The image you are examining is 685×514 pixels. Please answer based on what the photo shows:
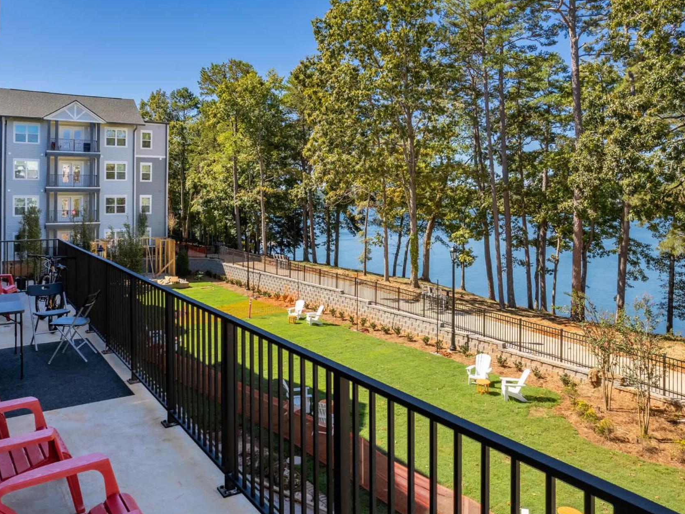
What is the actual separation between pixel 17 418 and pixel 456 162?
84.5 feet

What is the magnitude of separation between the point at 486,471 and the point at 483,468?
16 millimetres

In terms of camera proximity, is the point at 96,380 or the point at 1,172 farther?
the point at 1,172

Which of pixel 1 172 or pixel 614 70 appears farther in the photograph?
pixel 1 172

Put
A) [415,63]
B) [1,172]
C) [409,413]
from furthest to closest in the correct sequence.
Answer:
[1,172]
[415,63]
[409,413]

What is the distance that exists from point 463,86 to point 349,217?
1868cm

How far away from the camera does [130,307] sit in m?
4.84

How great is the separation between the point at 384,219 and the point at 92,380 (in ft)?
86.1

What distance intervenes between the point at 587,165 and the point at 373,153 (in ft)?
30.0

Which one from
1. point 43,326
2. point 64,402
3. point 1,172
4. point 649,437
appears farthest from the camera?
point 1,172

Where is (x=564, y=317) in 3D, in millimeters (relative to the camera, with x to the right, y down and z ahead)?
(9558, 2618, 22871)

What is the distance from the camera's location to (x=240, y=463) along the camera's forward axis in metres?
3.57

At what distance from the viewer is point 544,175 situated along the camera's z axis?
29.3 m

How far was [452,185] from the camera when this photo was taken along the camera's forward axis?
30.3 metres

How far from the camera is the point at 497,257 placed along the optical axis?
28443mm

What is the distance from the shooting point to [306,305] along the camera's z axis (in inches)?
1029

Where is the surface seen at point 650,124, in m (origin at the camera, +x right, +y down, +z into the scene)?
(9.72, -4.19, 16.83)

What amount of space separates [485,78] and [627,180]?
9340 millimetres

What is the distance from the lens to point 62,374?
5.12 m

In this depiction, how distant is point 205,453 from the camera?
133 inches

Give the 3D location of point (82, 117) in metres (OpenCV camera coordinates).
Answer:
(-15.53, -8.30, 30.92)

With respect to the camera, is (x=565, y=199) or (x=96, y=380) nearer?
(x=96, y=380)

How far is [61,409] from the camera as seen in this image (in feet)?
13.8
